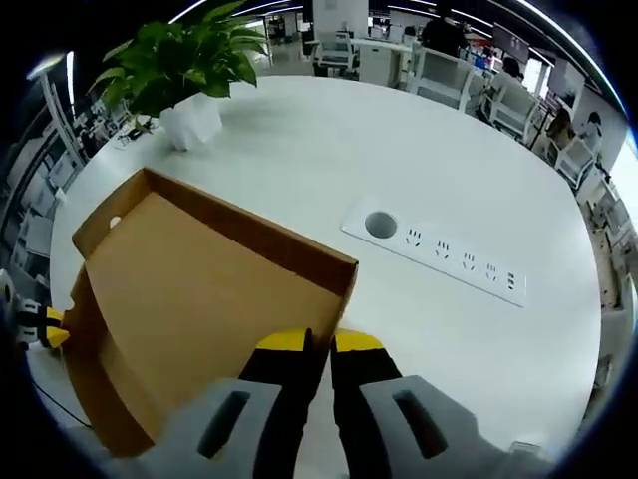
The z-distance from the camera to the large white tabletop seen at (x=299, y=150) is 349 mm.
Of the pair the spot at pixel (x=267, y=60) and the built-in socket strip seen at (x=439, y=249), the one farther out is the spot at pixel (x=267, y=60).
Along the camera's viewing axis, the spot at pixel (x=352, y=245) is 242 mm out.
distance from the large white tabletop seen at (x=299, y=150) to the spot at pixel (x=267, y=60) is roughly 5125 mm
The picture puts the spot at pixel (x=336, y=82) at a depth of 581 mm.
